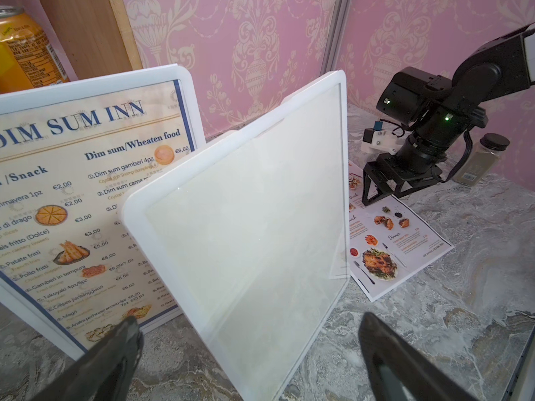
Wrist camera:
Give me the in-plane correction for aiming the gripper at the can at (x=3, y=40). Use a full sentence. To line the gripper up with the can at (x=3, y=40), it should move 8.6 in to the left and 4.5 in up.
what in-plane offset gets the end effector aligned with the pale menu at (x=35, y=173) in the wrist cam view
Use a full sentence. The alignment correction needed for the pale menu at (x=35, y=173) in the gripper's own frame is 7.0 in to the left and 0.8 in up.
